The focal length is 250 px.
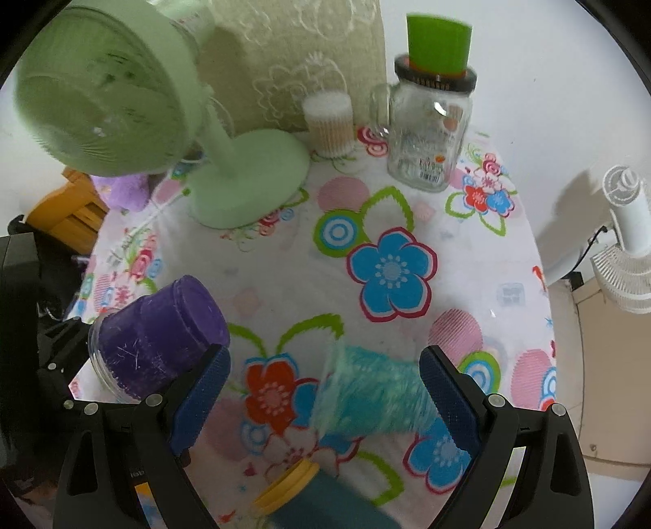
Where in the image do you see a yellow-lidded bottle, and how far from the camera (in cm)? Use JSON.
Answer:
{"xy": [301, 492], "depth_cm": 12.5}

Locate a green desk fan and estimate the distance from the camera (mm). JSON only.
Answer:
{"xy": [244, 183], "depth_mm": 275}

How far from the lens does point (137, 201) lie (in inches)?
12.77

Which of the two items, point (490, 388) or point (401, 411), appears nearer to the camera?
point (401, 411)

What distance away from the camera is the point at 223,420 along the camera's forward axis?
198 millimetres

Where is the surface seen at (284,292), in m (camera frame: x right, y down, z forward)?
(-0.037, 0.014, 0.237)

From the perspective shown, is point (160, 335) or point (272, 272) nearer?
point (160, 335)

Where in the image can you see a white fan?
(626, 252)

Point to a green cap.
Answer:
[439,46]

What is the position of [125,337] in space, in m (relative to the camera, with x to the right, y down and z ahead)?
(-0.114, 0.034, 0.108)

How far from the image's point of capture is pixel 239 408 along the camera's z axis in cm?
20.1

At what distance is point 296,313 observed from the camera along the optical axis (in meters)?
0.227

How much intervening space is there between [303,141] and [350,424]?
33.9 centimetres

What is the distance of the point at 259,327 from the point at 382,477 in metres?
0.179

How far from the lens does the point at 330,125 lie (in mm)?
247

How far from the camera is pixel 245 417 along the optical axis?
19.7 cm

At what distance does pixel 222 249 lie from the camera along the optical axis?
26.9 centimetres

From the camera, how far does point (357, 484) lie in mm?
159

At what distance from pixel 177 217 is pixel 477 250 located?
38.1 cm

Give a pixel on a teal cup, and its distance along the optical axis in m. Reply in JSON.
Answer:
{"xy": [374, 395], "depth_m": 0.134}

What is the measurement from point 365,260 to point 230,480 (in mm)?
259

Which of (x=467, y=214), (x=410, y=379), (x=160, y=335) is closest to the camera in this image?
(x=160, y=335)

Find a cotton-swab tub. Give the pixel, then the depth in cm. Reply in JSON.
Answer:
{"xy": [329, 122], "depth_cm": 24.3}
